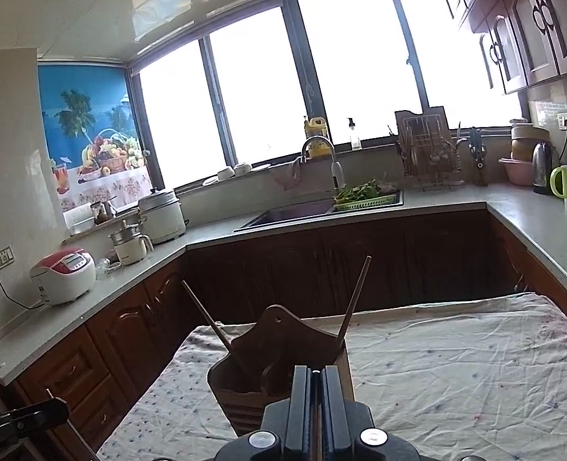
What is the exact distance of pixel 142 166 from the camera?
2405 mm

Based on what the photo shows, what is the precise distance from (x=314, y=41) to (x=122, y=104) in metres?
1.506

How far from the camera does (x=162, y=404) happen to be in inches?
19.78

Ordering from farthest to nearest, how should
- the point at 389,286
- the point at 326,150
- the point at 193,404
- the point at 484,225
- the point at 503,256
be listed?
the point at 326,150
the point at 389,286
the point at 484,225
the point at 503,256
the point at 193,404

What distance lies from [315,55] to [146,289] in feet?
5.631

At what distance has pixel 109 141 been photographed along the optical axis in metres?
2.096

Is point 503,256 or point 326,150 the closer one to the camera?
point 503,256

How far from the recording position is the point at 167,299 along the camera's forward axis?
148.1 cm

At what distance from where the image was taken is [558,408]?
10.06 inches

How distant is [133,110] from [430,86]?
217.8 cm

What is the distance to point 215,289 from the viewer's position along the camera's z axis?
1693 mm

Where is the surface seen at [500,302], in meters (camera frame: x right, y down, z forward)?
(0.421, 0.124, 0.522)

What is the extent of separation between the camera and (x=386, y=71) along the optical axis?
180.1cm

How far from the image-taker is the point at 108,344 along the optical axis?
1113 millimetres

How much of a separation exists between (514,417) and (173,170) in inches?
102.45

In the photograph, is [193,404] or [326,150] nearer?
[193,404]

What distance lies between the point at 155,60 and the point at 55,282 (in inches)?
75.42

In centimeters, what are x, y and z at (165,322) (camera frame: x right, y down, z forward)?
(-57.1, 41.4, 143.8)

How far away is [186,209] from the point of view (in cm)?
233.5

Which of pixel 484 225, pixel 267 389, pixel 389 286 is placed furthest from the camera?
pixel 389 286

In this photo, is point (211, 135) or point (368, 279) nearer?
point (368, 279)

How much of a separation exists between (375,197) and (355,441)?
147.1cm

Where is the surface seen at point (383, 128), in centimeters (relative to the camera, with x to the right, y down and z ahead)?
(59.8, -65.0, 189.8)
